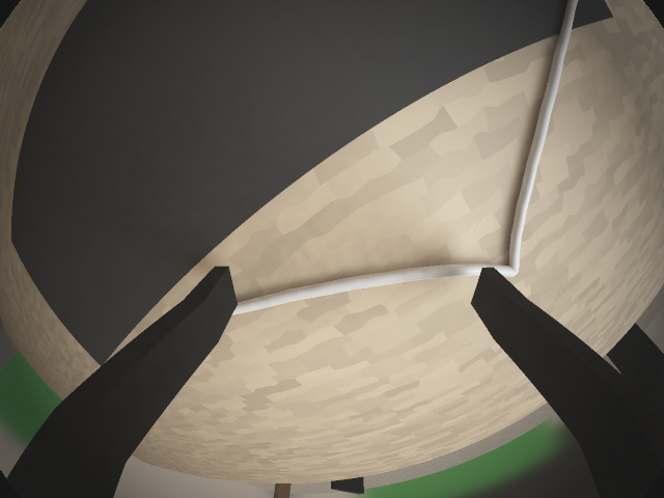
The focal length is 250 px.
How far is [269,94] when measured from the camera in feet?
0.27

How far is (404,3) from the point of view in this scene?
0.209ft

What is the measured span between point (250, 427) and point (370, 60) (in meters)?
0.30

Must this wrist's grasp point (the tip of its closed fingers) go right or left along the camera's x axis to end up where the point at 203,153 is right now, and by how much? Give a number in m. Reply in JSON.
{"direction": "left", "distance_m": 0.068}

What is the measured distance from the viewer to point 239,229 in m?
0.11

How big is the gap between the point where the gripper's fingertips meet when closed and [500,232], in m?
0.08

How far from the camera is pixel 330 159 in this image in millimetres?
96

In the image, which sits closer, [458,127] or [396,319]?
[458,127]

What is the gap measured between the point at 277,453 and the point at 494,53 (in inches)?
16.25

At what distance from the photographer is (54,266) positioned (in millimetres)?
124

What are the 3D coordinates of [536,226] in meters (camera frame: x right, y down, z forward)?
(0.114, -0.012, 0.105)

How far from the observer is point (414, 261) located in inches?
4.53

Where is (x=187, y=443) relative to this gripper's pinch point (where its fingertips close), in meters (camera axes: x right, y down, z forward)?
(-0.243, 0.295, 0.161)

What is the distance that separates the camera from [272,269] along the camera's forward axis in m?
0.12

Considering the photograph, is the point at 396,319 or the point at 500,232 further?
the point at 396,319

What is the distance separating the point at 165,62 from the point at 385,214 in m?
0.13

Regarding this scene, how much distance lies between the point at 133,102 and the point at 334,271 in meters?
0.14

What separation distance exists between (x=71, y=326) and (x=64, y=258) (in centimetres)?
11.4

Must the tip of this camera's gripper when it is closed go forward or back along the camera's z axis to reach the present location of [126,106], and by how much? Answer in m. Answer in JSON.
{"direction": "back", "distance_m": 0.021}

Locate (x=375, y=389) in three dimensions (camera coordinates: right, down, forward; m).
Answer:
(0.032, 0.103, 0.160)

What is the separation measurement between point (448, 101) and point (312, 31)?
6.3 cm

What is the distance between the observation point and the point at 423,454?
0.796 feet

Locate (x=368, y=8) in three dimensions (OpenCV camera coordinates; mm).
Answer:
(15, -97, 66)

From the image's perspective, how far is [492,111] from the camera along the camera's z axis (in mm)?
83
